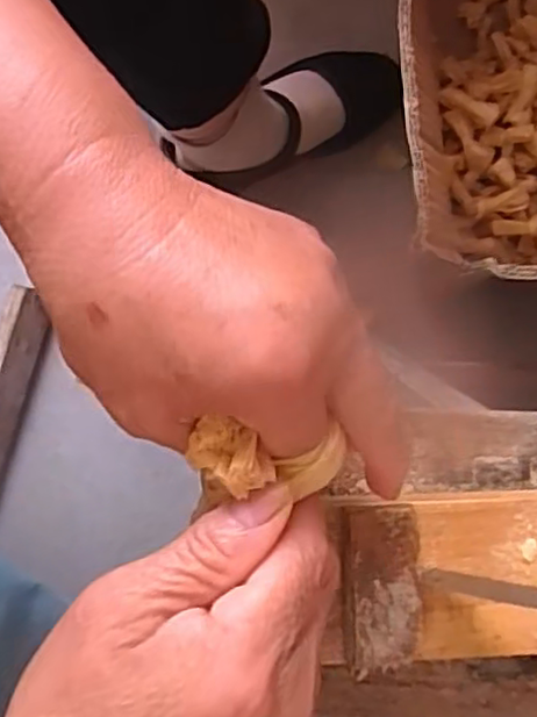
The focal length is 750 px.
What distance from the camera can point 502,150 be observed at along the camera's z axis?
1.890ft

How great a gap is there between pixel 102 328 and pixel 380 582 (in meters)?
0.154

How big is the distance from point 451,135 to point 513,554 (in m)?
0.389

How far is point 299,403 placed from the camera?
21.2 cm

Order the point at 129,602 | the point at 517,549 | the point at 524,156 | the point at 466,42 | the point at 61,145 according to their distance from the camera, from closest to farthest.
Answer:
1. the point at 61,145
2. the point at 129,602
3. the point at 517,549
4. the point at 524,156
5. the point at 466,42

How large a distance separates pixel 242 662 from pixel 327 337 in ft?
0.282

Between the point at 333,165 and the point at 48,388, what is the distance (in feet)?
1.050

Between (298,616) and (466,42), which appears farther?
(466,42)

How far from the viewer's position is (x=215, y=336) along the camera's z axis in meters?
0.201

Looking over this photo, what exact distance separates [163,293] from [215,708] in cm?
10.6

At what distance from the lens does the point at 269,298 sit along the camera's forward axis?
0.205 meters

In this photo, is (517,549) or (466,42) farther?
(466,42)

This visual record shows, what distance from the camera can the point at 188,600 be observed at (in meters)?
0.228

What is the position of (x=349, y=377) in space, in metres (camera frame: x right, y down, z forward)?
(0.026, 0.005, 0.233)

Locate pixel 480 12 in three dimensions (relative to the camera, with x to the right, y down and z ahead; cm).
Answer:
(19.4, -32.1, 63.1)

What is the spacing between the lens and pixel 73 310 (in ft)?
0.689

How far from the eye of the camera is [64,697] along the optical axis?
221mm

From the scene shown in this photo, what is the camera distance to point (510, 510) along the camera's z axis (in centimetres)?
30.4

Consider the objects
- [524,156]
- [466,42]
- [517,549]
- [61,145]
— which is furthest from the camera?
[466,42]

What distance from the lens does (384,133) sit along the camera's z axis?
2.197 feet

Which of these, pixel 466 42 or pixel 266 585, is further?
pixel 466 42

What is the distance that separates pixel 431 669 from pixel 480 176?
15.82 inches

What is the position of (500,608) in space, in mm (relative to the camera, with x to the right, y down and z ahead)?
(93, 97, 305)
